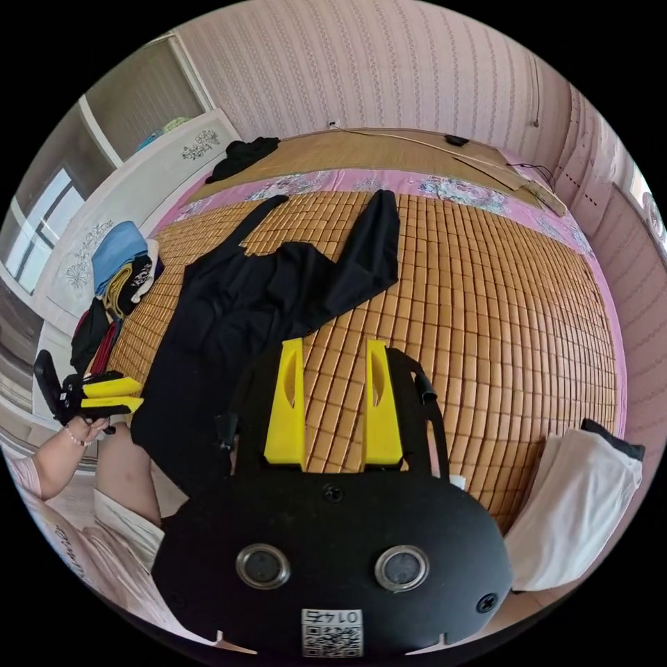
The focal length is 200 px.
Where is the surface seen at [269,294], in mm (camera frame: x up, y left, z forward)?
(80, 120, 332)

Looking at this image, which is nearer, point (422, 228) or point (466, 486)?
point (466, 486)

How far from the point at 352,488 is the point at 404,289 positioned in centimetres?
30.5

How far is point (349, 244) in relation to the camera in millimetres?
345

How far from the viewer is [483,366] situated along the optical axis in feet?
0.770

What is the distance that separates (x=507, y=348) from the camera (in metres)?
0.235

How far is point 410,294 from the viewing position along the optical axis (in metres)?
0.296

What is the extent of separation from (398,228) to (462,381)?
0.316 meters

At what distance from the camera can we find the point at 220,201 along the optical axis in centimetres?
60.1

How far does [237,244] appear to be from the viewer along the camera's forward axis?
428 millimetres

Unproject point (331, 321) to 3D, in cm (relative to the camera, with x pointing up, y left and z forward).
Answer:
(2.9, 0.7, 30.1)

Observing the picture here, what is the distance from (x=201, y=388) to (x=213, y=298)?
18.5 centimetres

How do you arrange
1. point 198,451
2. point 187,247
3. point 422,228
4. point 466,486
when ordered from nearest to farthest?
1. point 466,486
2. point 198,451
3. point 422,228
4. point 187,247

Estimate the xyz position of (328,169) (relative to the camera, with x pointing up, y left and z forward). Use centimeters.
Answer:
(59.9, 2.7, 53.4)

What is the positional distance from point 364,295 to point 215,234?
52.5cm

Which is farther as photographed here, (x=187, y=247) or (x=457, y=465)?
(x=187, y=247)

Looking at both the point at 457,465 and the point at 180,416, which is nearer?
the point at 457,465

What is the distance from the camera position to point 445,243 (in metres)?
0.327

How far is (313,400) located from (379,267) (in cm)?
24.2

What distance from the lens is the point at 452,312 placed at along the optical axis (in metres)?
0.275

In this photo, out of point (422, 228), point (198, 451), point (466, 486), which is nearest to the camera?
point (466, 486)

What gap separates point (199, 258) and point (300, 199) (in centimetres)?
32.8

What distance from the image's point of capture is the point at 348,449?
0.229 m
